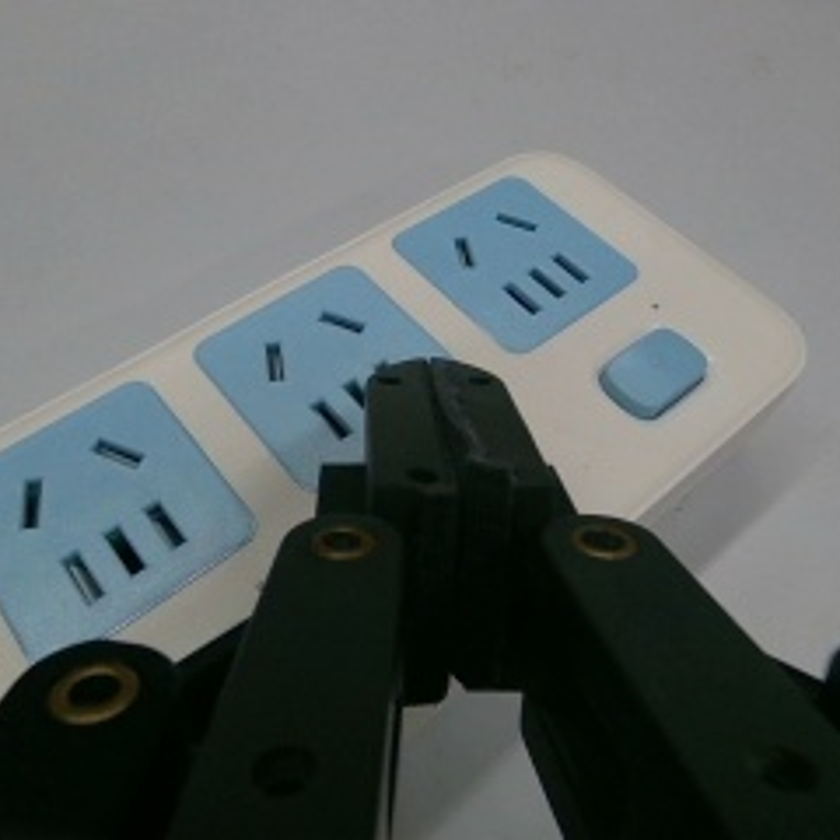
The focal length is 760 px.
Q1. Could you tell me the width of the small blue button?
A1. ~12 millimetres

